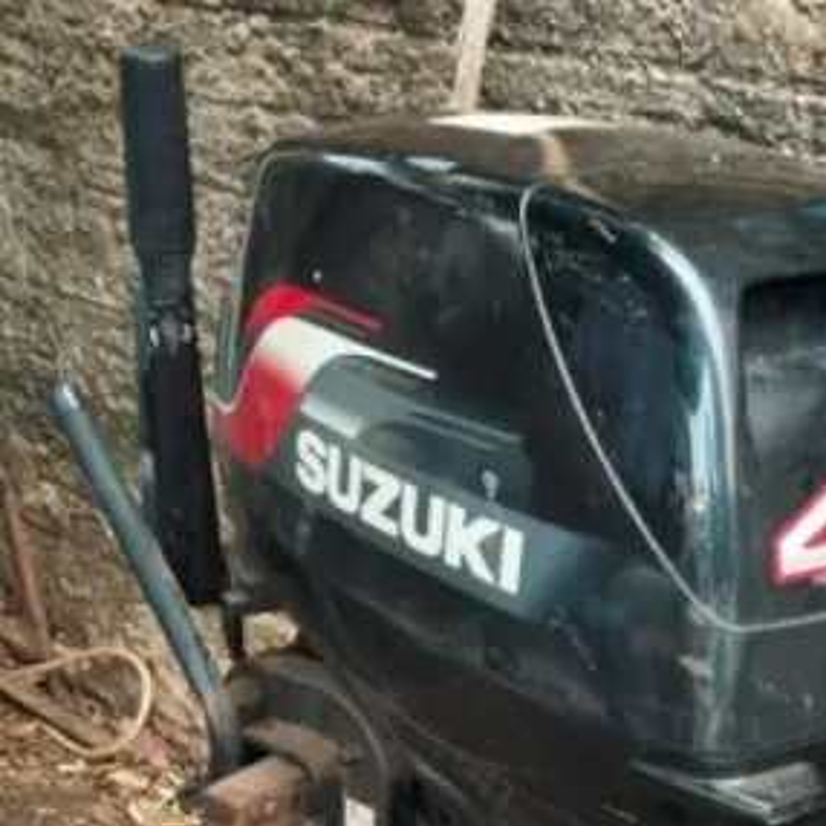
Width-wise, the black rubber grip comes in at 0.04 metres.
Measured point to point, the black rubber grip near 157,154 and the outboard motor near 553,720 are 0.54 metres apart.
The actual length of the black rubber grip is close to 0.15 metres.
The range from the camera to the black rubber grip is 2.37 metres.
